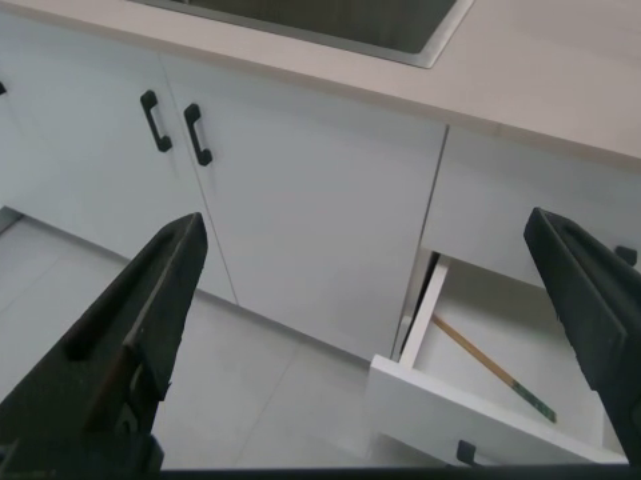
closer to viewer the spot at pixel (297, 152) vs the spot at pixel (478, 68): the spot at pixel (478, 68)
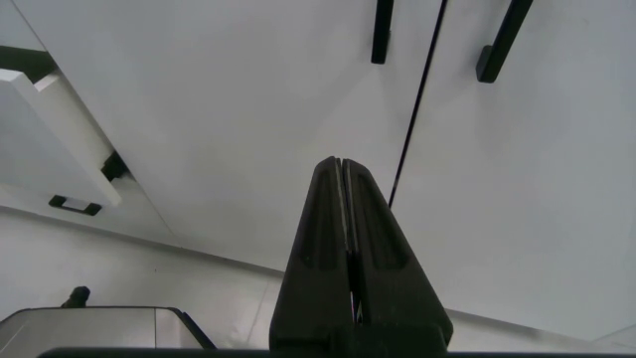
closer to viewer the spot at pixel (294, 113) vs the spot at pixel (261, 329): the spot at pixel (294, 113)
